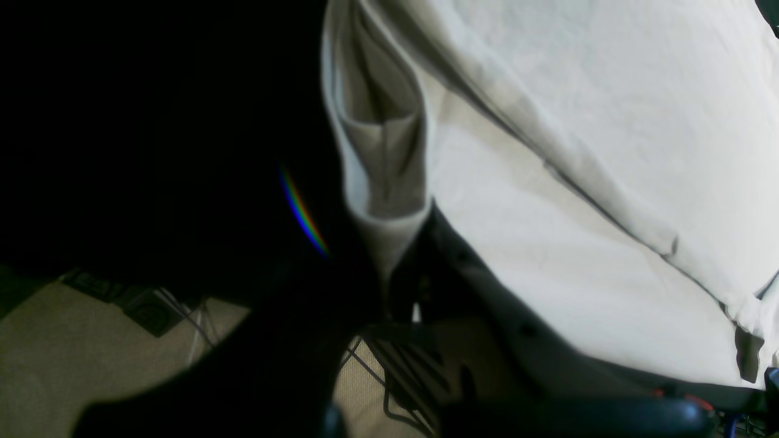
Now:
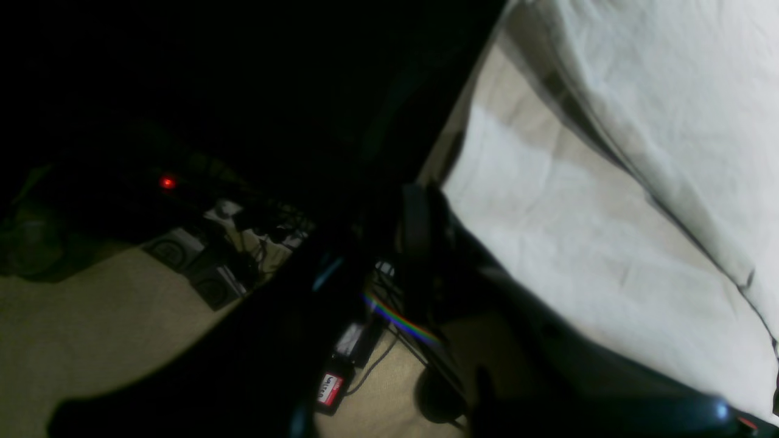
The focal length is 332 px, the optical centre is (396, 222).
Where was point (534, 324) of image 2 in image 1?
on the gripper
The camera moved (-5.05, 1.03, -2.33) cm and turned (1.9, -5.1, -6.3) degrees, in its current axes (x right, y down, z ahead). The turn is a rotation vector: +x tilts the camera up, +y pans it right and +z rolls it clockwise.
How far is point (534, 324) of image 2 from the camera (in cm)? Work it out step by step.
Match in image 1: it moves with the camera, so can't triangulate
Estimated depth ~ 6.3 cm
